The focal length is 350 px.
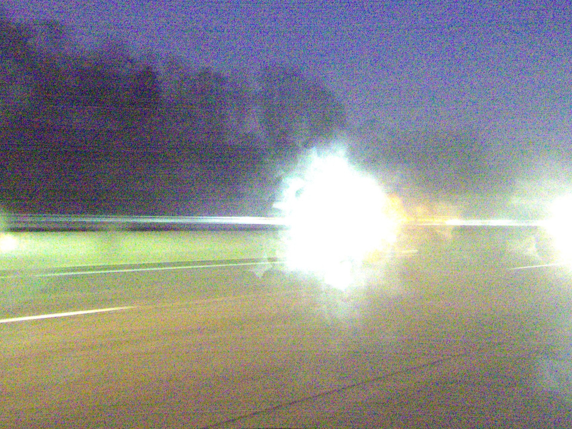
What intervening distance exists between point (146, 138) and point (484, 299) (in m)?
52.7

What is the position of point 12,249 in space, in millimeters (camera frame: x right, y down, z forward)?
(-7043, 873, 8892)

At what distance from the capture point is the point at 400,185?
35.0 m

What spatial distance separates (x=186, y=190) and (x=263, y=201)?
9749 millimetres

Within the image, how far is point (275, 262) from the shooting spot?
35.7ft

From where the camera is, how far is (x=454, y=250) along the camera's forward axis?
16247mm

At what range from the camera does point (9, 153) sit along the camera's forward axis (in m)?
33.8

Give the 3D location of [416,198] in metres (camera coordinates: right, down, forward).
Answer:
(13.32, -1.53, 36.44)

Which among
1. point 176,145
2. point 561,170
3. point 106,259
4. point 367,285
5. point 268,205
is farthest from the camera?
point 268,205

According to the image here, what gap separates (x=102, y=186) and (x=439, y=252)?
1307 inches

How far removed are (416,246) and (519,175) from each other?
17.9 metres

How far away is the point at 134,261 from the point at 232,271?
335 centimetres

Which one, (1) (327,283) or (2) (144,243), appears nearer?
(1) (327,283)

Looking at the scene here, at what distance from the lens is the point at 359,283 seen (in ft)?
25.5

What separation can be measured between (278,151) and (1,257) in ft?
185

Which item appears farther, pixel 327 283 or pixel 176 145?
pixel 176 145

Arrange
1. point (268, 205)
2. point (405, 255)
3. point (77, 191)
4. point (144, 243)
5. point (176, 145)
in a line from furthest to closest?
point (268, 205), point (176, 145), point (77, 191), point (405, 255), point (144, 243)

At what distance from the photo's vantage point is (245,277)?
8.04 meters

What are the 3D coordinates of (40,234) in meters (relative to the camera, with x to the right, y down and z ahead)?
(-6.53, 0.51, 9.20)

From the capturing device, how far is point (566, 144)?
26854mm

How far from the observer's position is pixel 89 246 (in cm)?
979

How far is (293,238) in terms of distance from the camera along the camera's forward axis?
1337 centimetres
